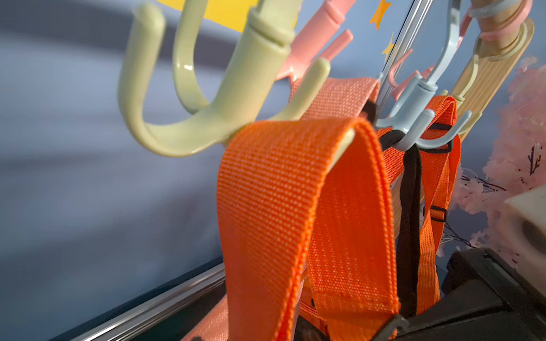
larger camera distance point x=59, y=289 or point x=542, y=177 = point x=542, y=177
point x=149, y=293 depth (centimetres) = 42.5
point x=295, y=291 distance to camera (centimetres) = 6.7
depth to point x=46, y=336 (centimetres) = 31.0
closest to lens, point x=40, y=61 or point x=365, y=49 = point x=40, y=61
point x=149, y=293 ↔ point x=365, y=49 distance (centimetres) = 66.0
true distance point x=46, y=336 to point x=59, y=289 (centimetres) = 7.9
